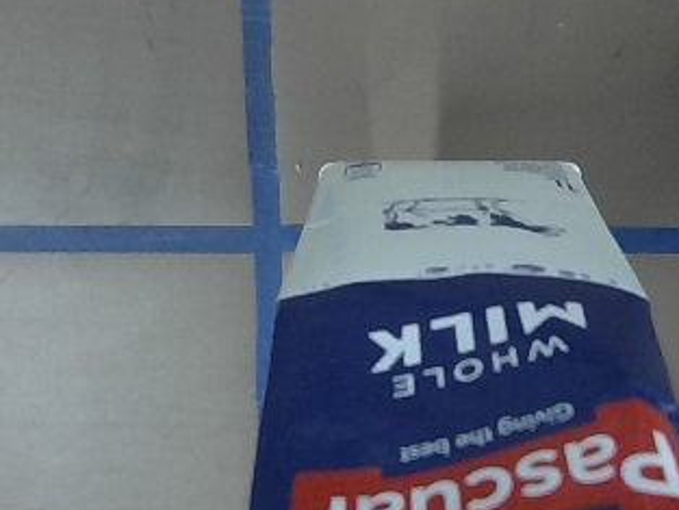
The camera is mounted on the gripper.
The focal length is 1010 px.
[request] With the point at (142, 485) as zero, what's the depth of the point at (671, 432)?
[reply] -24.6cm
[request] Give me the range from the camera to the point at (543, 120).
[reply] 35.1cm
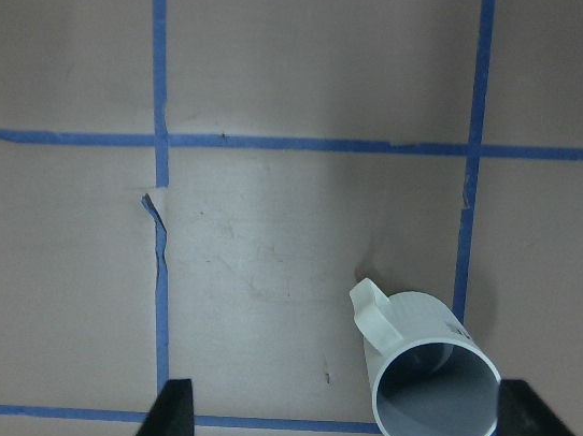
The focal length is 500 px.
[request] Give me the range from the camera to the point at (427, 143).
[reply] 37.9cm
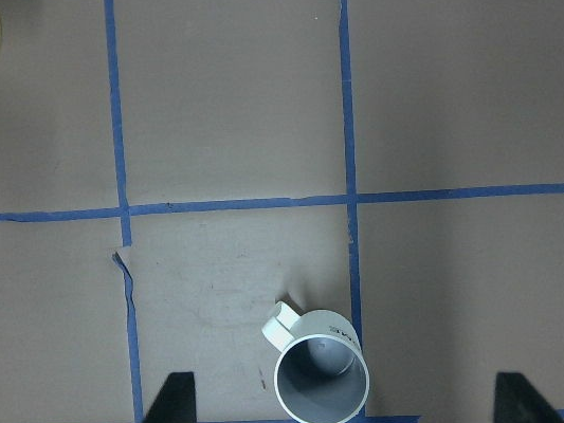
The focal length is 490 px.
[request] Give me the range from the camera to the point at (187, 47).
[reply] 51.1cm
